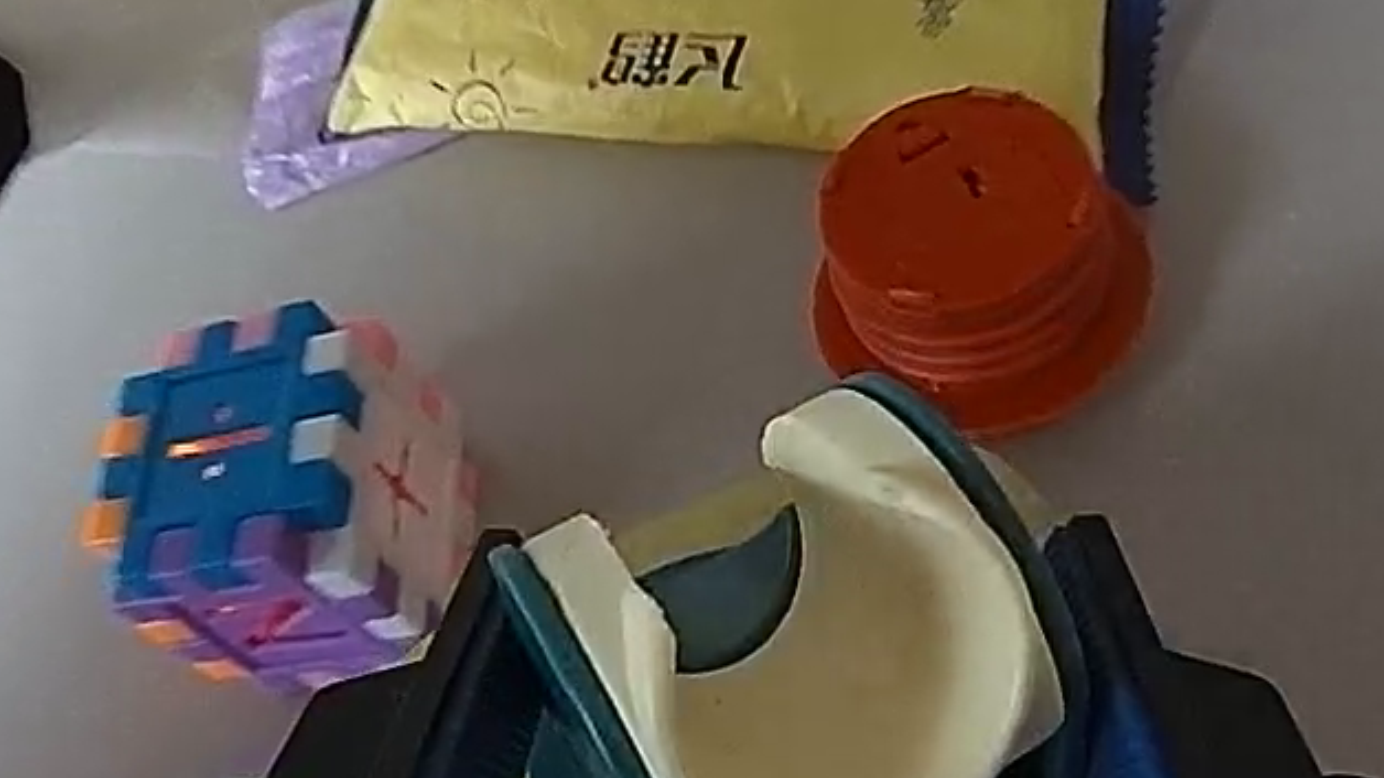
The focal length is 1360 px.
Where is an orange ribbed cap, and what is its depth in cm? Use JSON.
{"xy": [972, 267], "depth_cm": 15.6}
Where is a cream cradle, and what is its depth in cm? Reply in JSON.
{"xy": [840, 708], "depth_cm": 8.7}
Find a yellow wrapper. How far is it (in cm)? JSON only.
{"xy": [730, 58], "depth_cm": 20.9}
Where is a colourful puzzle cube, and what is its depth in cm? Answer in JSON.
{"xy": [267, 488], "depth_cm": 15.6}
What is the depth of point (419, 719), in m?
0.089
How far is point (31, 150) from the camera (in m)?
0.122
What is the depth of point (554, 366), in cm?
20.7
